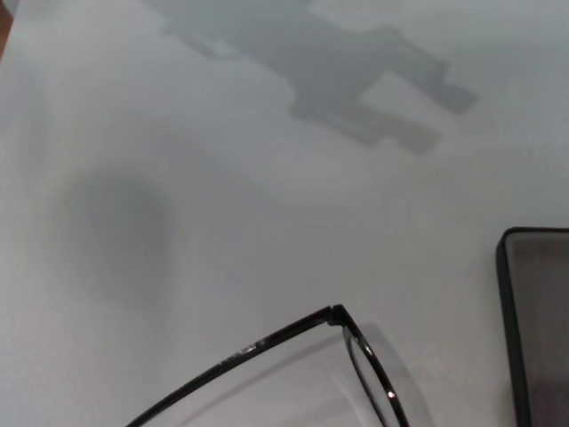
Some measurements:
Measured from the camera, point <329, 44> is 35.9cm away.
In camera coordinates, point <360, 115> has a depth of 33.2cm.
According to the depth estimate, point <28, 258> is 30.6cm from the camera.
